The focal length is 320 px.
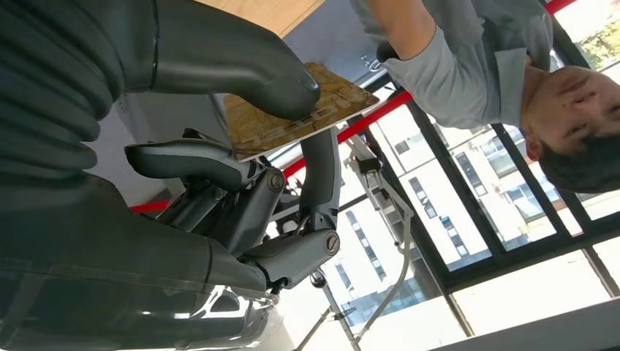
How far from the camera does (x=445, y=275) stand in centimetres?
328.6

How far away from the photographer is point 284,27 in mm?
580

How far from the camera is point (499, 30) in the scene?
0.670 metres

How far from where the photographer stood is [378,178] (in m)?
2.738

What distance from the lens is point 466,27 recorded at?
0.620 meters

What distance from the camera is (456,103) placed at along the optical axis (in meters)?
0.632
